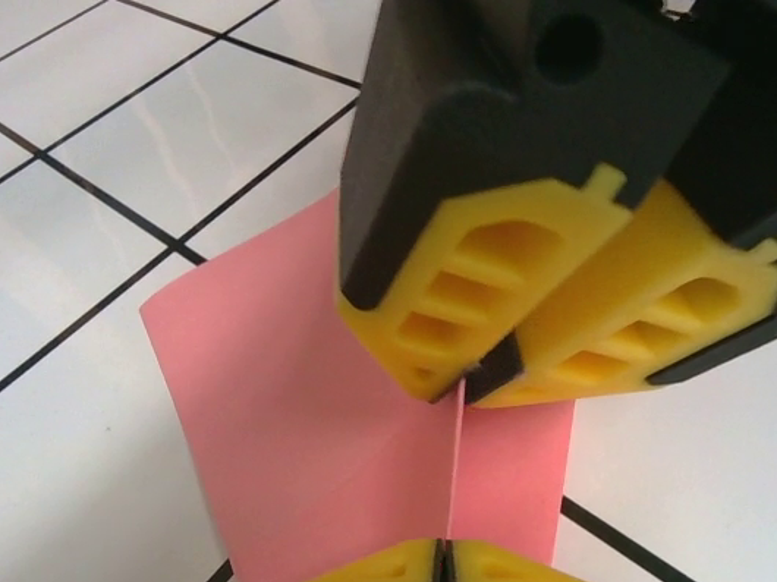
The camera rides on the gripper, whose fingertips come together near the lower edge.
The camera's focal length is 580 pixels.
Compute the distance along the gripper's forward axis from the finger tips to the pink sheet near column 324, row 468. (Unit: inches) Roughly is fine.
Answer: 2
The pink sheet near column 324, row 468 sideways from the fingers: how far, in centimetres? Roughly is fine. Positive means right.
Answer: -3
